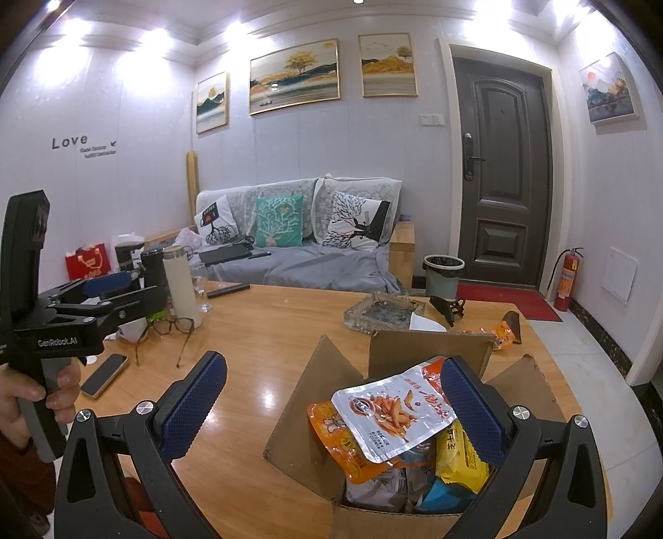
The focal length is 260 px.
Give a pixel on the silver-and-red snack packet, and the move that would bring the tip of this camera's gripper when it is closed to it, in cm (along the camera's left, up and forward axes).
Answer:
(394, 419), offset (-4.7, -6.7, 3.9)

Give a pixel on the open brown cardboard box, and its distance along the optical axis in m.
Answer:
(398, 353), 0.249 m

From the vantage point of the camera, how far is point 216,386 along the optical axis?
0.315 feet

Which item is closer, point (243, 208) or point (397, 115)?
point (397, 115)

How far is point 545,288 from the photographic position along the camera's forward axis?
5.429 ft

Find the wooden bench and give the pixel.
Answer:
(265, 353)

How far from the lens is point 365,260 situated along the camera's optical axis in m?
1.44

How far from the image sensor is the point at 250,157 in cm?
195.9

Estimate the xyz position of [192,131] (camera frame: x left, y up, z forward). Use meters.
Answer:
(1.421, 1.556, 2.004)

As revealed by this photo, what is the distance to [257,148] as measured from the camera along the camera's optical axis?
1917mm

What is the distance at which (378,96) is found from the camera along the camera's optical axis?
1500 mm

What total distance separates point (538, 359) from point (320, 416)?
0.52 meters

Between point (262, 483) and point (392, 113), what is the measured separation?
2045 mm

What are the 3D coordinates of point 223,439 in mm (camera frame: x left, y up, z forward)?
(158, -233, 302)

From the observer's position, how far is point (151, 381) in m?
0.40

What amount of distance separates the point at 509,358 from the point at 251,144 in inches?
89.83

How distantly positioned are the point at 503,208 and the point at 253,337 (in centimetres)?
212.4

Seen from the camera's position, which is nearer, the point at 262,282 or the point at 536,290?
the point at 262,282

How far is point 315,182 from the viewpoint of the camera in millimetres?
1780

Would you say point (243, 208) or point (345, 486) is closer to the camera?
point (345, 486)
